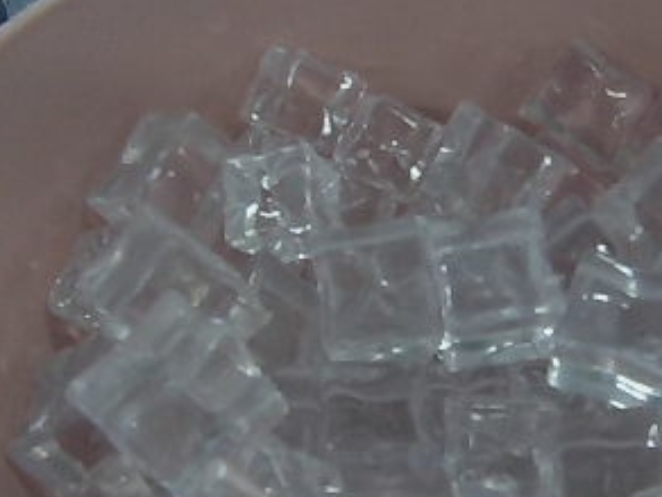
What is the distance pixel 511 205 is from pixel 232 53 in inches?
2.84

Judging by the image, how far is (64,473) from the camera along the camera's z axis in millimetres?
187

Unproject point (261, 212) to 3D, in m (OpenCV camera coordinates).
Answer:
(-0.013, -0.007, 0.211)

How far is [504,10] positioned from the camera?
249mm

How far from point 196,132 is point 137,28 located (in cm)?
2.4

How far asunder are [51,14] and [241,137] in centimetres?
4.8

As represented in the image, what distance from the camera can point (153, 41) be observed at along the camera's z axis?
0.737 feet

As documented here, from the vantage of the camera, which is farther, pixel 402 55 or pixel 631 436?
pixel 402 55

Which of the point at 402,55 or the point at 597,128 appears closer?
the point at 597,128

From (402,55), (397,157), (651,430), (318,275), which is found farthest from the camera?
(402,55)

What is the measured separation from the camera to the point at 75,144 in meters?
0.214

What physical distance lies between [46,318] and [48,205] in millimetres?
22

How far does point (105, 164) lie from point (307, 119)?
43 mm

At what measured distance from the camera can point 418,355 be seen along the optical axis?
19.2 cm

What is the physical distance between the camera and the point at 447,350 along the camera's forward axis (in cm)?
19.1

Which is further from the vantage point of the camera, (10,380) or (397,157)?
(397,157)

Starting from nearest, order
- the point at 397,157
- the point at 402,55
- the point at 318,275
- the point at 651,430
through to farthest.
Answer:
the point at 651,430 → the point at 318,275 → the point at 397,157 → the point at 402,55

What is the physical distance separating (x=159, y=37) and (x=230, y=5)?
1.9 centimetres

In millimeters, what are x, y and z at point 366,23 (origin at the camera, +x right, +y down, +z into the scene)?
(8, -52, 249)

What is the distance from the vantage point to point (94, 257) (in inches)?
8.11

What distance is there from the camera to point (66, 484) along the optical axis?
186 millimetres

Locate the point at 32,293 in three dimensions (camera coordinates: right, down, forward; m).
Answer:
(-0.055, 0.009, 0.203)

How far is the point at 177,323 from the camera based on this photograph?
0.193 metres
